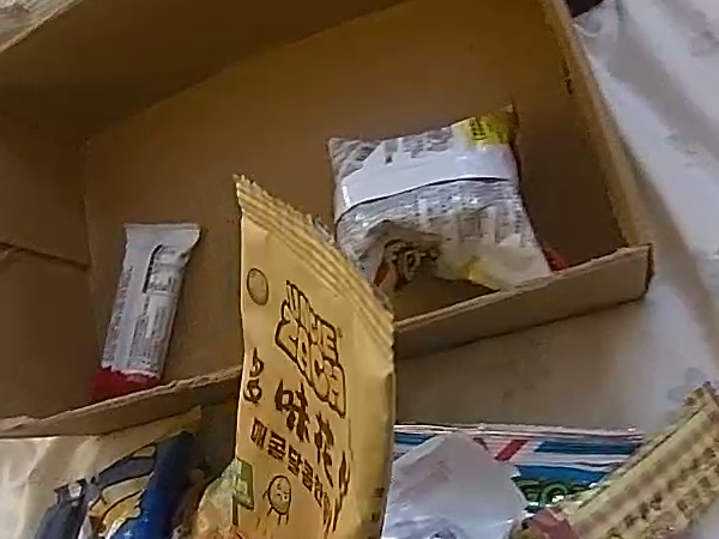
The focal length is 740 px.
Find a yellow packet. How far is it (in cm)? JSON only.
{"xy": [313, 345], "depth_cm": 10.8}
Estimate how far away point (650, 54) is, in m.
0.313
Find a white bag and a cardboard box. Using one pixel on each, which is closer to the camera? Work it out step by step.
White bag: at (434, 205), depth ≈ 25.1 cm
Cardboard box: at (25, 252), depth ≈ 35.2 cm
Comparison: 25.1 < 35.2
Closer: white bag
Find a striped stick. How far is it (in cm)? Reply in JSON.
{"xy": [674, 492], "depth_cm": 20.7}
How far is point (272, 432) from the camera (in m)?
0.126
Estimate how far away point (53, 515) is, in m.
0.348
